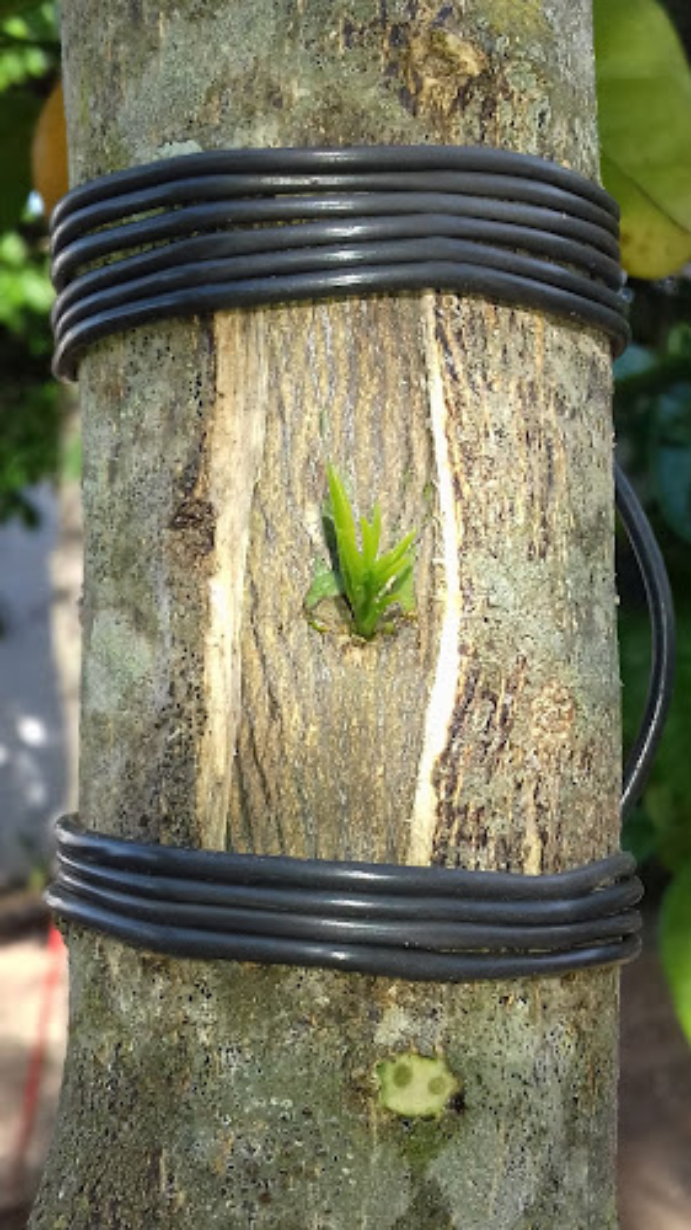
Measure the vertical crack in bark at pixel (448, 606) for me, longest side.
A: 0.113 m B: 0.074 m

B

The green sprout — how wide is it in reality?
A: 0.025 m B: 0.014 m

B

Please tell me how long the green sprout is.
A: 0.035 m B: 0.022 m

B

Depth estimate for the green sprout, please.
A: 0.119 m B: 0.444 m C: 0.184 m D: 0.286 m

D

